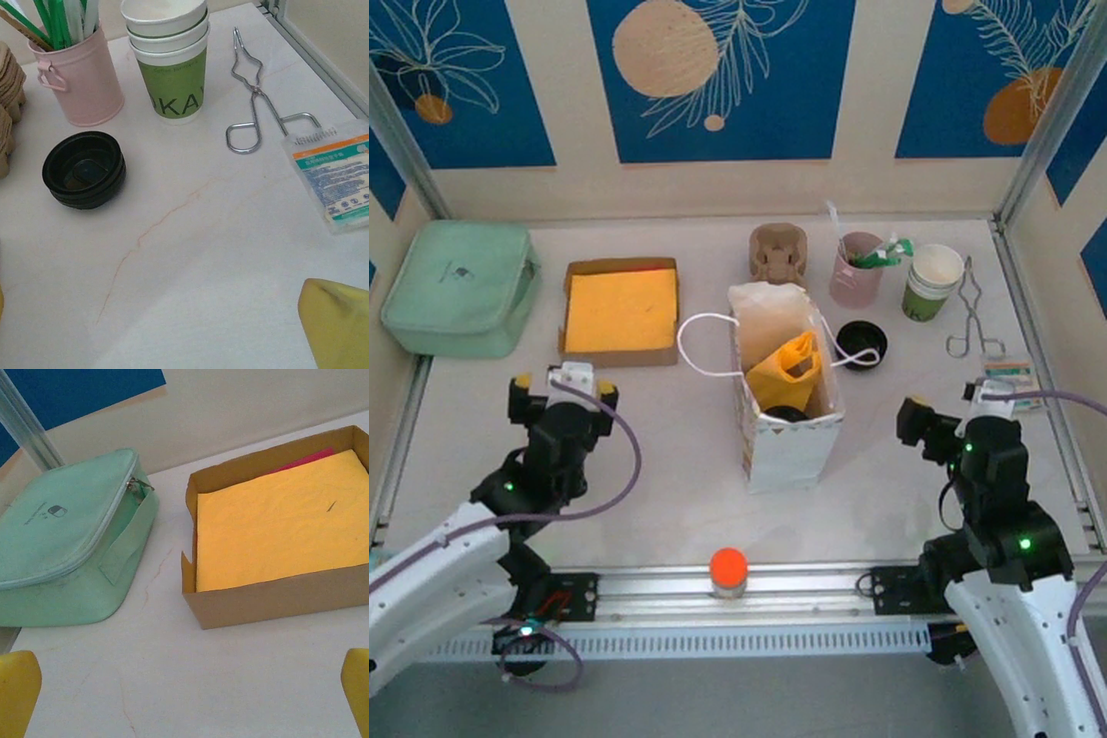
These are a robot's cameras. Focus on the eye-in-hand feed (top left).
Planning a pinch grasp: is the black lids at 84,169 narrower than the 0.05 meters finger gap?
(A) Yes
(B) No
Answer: (B) No
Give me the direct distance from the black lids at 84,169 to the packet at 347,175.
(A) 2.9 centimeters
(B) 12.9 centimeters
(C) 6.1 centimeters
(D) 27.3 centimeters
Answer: (D) 27.3 centimeters
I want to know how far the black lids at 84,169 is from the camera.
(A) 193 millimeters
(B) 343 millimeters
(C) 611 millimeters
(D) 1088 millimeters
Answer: (B) 343 millimeters
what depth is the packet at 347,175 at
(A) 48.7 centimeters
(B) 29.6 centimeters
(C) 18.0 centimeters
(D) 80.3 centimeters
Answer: (B) 29.6 centimeters
